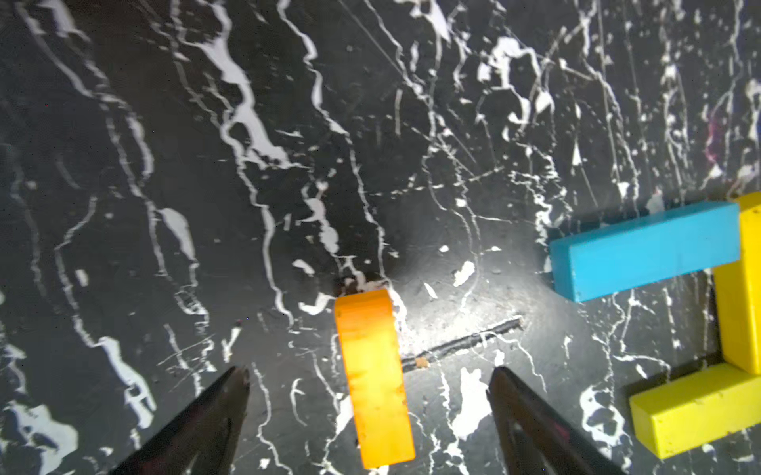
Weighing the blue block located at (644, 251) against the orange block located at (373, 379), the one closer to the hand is the orange block.
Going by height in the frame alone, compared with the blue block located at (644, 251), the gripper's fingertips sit lower.
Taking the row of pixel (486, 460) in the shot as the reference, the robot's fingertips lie above it.
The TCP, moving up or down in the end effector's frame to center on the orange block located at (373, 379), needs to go 0.032 m down.
